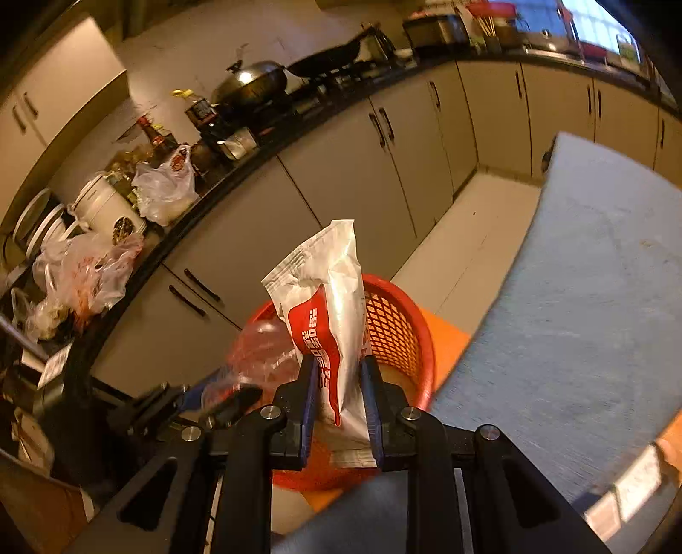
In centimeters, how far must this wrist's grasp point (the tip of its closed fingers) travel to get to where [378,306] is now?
13.6

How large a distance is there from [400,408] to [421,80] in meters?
1.183

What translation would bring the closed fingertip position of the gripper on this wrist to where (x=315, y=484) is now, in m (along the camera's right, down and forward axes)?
(-0.016, 0.100, 0.021)

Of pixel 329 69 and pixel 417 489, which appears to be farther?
pixel 329 69

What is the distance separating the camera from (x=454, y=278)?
1048mm

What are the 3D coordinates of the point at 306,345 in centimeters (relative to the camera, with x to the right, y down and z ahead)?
(-1.3, 2.3, 11.5)

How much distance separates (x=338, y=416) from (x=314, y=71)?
114.5cm

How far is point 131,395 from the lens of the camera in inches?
21.53

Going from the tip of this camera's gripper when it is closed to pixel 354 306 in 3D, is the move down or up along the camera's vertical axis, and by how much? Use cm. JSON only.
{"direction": "up", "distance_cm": 3.1}

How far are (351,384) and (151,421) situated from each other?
169mm

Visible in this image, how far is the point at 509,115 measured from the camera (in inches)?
34.55

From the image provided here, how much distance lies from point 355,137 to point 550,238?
0.700 meters

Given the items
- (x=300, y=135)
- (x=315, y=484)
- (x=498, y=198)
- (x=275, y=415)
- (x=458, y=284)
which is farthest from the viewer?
(x=498, y=198)

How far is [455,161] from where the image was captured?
3.724 ft

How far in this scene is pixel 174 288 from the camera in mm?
549

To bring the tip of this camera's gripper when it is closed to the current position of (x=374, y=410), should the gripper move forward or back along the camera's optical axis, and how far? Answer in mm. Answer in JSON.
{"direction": "back", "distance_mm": 49}

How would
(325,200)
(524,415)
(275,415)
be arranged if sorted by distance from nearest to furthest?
(275,415) → (524,415) → (325,200)

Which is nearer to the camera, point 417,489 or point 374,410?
point 417,489

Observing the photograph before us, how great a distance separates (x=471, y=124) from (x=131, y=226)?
1.647 meters

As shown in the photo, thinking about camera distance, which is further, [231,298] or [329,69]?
[329,69]

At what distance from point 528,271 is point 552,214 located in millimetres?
91

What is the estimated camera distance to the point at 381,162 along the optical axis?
82.4 centimetres

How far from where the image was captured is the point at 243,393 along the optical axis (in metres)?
0.166

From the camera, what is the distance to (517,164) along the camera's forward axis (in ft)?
3.555

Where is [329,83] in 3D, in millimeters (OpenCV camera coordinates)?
(-22, -741, 698)

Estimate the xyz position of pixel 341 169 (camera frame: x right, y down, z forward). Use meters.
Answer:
(0.016, -0.379, 0.734)

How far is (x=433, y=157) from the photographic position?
3.290ft
